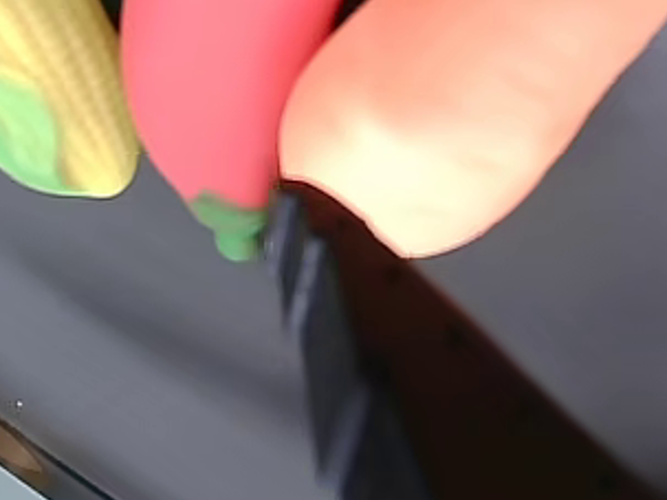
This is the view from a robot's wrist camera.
Query: Determine whether the spot at pixel column 595, row 234 or the spot at pixel column 652, row 128 is closer to the camera.
Result: the spot at pixel column 652, row 128
Query: Which one is deeper in the image, the spot at pixel column 113, row 230 or the spot at pixel column 309, row 137?
Result: the spot at pixel column 113, row 230
Query: How far is the spot at pixel column 646, row 80 from me, looking through this camera?
Result: 17.4 cm
Query: If I'm looking through this camera, how far away is the spot at pixel column 210, row 47?
Result: 17.0 cm
Query: In the actual world, the spot at pixel column 595, row 234 is how far from the spot at pixel column 652, row 128?
Result: 3.5 cm
Query: Camera distance of the spot at pixel column 102, row 69?
Result: 21.1 cm
